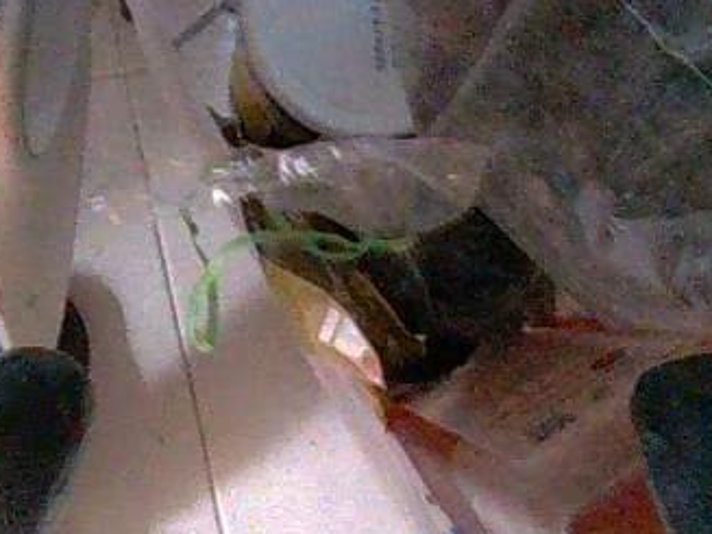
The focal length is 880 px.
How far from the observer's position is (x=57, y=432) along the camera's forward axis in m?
0.090

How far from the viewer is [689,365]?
0.099 m

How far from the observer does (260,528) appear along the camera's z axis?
0.505m

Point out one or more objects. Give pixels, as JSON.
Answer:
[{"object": "white-lidded jar", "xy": [318, 7]}]

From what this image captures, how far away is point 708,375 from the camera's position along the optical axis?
96 mm

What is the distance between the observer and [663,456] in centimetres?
10.2

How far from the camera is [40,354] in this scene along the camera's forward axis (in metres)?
0.093

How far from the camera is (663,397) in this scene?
10.2 centimetres

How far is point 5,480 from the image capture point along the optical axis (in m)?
0.076
